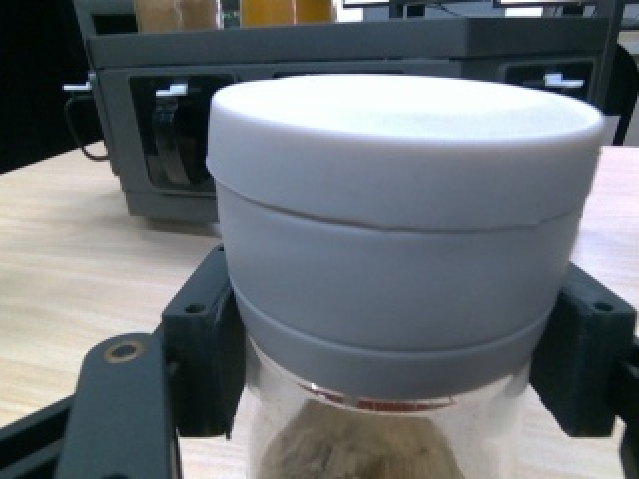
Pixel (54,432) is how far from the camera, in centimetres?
6.8
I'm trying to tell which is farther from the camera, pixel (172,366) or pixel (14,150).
pixel (14,150)
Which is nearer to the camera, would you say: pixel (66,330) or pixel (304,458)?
pixel (304,458)
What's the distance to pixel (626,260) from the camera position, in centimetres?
30.3
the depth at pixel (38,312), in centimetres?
27.3
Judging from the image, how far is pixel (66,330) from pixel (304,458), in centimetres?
22.7
